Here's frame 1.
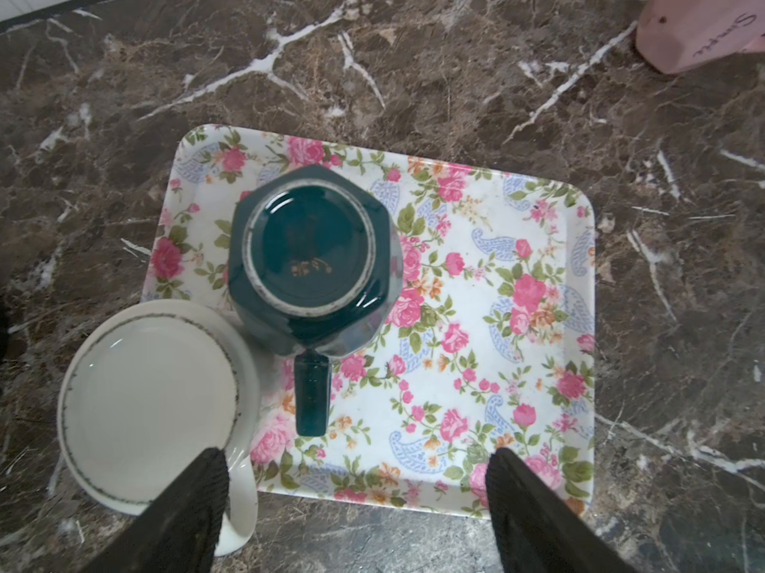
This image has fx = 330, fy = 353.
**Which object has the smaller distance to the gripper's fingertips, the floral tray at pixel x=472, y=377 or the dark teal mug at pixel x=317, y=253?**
The dark teal mug.

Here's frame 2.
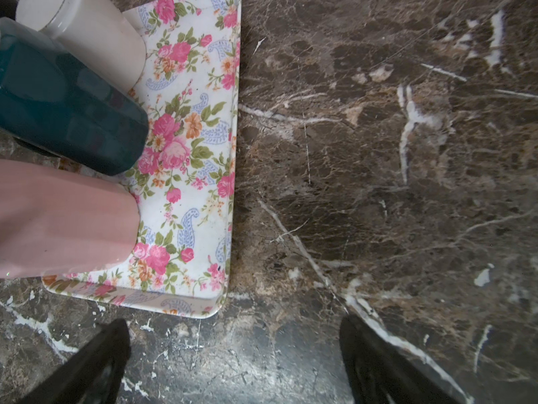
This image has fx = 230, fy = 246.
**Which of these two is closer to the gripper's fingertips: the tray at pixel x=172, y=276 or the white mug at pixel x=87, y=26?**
The tray.

